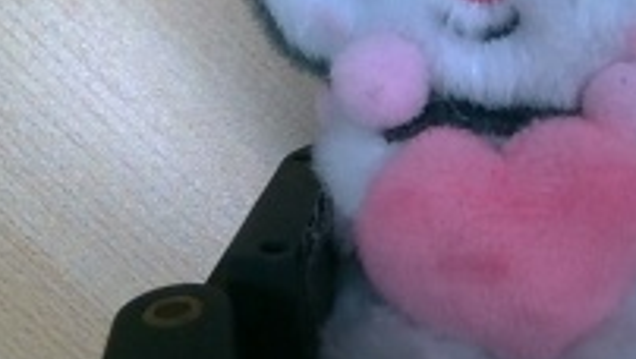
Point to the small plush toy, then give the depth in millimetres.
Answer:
(505, 108), 73 mm
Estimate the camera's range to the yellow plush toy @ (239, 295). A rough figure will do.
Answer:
not in the image
